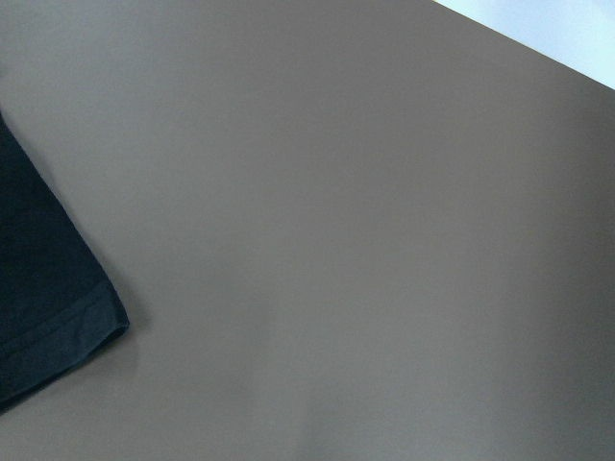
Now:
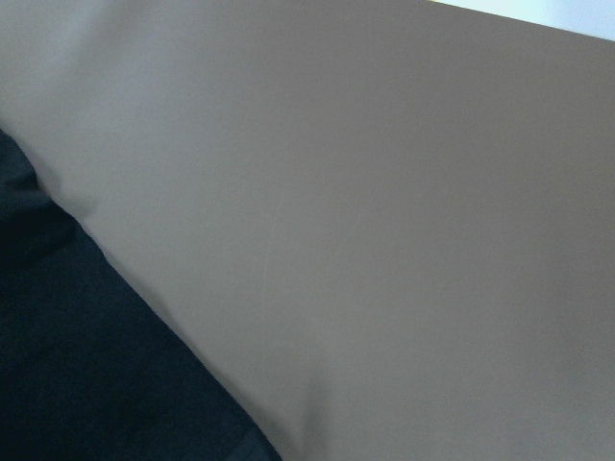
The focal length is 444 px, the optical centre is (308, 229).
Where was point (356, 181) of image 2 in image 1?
[255, 104]
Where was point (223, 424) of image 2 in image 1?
[79, 273]
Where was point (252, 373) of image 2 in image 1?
[118, 241]
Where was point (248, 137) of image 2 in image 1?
[164, 43]
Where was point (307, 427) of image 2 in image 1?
[157, 294]
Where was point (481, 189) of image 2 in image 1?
[366, 135]
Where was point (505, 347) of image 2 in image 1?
[350, 264]
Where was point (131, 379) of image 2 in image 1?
[2, 223]
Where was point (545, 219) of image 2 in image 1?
[414, 171]
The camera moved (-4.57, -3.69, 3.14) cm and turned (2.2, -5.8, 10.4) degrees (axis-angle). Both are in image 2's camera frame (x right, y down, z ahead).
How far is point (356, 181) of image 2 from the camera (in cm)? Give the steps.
Same point in image 1: (255, 104)
Lens distortion: small
With the camera's turn undone = (255, 104) rotated by (-2.2, 5.8, -10.4) degrees = (281, 131)
Shift in x = 281 − 356 = -75 px
Pixels from centre = 281 − 308 = -27 px
Depth = (focal length × move right − pixels from centre × move ahead) / shift = (444 × (-4.57) − (-27) × 3.14) / (-75) = (-2029.08 − (-84.78)) / (-75) = -1944.3 / (-75) = 25.9 cm
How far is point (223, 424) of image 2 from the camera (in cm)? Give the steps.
Same point in image 1: (79, 273)
Lens distortion: small
With the camera's turn undone = (79, 273) rotated by (-2.2, 5.8, -10.4) degrees = (144, 323)
Shift in y = 323 − 424 = -101 px
Pixels from centre = 323 − 229 = 94 px
Depth = (focal length × move down − pixels from centre × move ahead) / shift = (444 × (-3.69) − 94 × 3.14) / (-101) = (-1638.36 − 295.16) / (-101) = -1933.52 / (-101) = 19.1 cm
